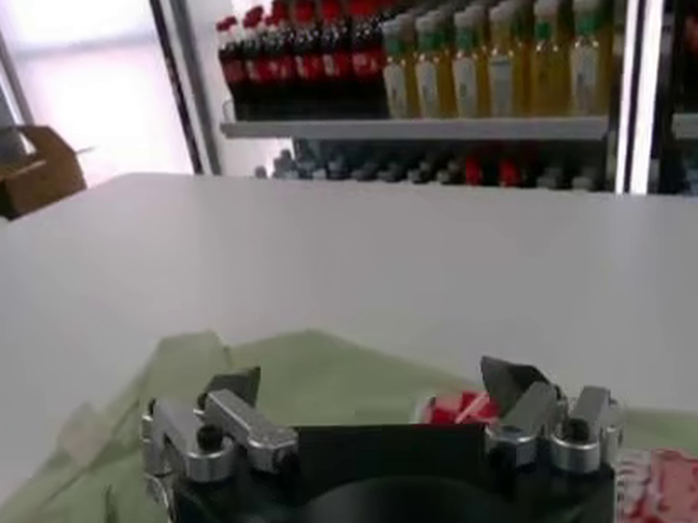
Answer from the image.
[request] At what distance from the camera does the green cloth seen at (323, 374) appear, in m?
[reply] 0.362 m
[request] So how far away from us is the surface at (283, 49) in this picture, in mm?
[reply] 1222 mm
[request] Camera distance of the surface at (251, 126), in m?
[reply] 1.336 m
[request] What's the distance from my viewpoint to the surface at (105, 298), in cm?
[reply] 50.4 cm
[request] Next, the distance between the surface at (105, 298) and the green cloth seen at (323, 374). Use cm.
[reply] 25.0 cm
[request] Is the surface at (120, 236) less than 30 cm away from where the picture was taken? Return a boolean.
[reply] False
